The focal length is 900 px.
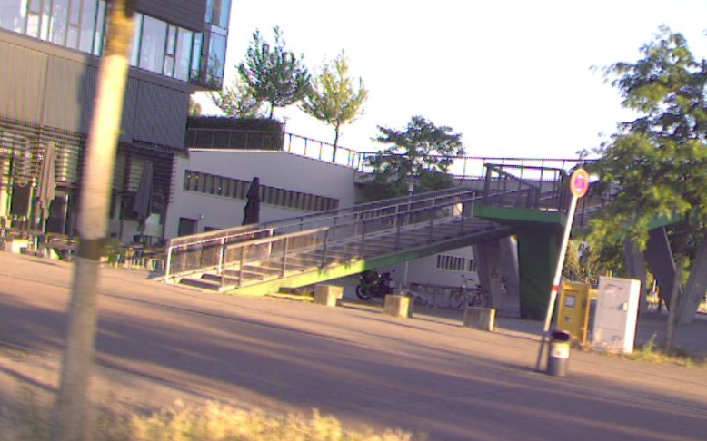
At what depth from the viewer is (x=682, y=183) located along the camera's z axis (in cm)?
1815

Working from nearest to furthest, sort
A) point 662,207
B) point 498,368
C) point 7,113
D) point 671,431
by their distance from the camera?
point 671,431
point 498,368
point 662,207
point 7,113

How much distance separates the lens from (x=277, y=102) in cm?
5883

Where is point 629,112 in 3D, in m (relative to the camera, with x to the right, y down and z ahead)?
(6.76, -2.58, 21.42)

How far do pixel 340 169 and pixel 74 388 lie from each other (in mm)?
49417

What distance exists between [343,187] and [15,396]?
46186mm

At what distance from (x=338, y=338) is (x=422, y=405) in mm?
5982

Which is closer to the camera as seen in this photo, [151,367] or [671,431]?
[671,431]

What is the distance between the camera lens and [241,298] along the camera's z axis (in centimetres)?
2347

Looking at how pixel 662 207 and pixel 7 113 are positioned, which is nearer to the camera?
pixel 662 207

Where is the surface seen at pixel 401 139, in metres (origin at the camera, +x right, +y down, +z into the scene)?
(2.40, -3.74, 43.69)

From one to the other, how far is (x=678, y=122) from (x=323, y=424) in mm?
13665

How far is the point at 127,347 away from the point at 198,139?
137ft

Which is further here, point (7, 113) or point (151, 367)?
point (7, 113)

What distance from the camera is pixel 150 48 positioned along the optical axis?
48.2 m

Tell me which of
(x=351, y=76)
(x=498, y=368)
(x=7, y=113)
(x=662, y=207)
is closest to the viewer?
(x=498, y=368)

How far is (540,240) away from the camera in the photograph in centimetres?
2756

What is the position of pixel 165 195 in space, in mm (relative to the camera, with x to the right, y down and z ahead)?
(-8715, -1058, 45794)

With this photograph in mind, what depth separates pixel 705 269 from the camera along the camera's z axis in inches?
1588

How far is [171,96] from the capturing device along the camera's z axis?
45.8m

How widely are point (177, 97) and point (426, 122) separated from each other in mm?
11912

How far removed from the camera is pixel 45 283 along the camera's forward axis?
22770 millimetres

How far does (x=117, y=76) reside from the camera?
495 centimetres
